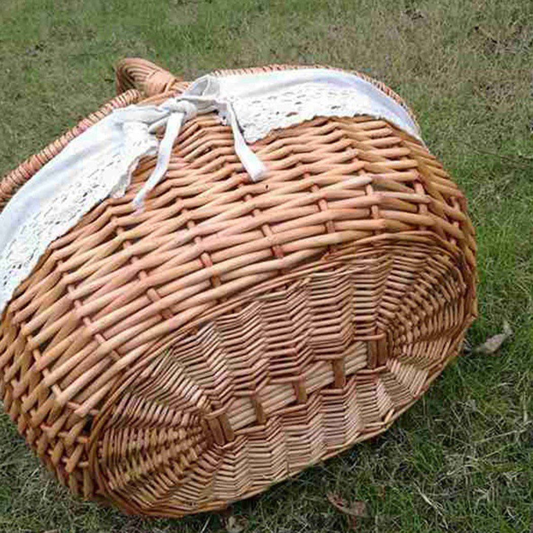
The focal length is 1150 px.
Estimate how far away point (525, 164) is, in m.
1.430
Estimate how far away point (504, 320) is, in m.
1.196
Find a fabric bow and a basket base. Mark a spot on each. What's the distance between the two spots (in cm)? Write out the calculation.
Fabric bow: at (178, 117), depth ≈ 97.7 cm
Basket base: at (280, 381), depth ≈ 95.5 cm
Difference in the image plane ≈ 23.7 cm
Depth difference = 97.7 − 95.5 = 2.2 cm
Distance = √(difference in the image plane² + depth difference²) = √(23.7² + 2.2²) = 23.8 cm
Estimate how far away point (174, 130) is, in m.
0.961
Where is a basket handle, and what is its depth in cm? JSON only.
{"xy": [142, 77], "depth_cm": 112.1}
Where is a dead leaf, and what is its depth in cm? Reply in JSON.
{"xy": [349, 508], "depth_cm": 105.4}
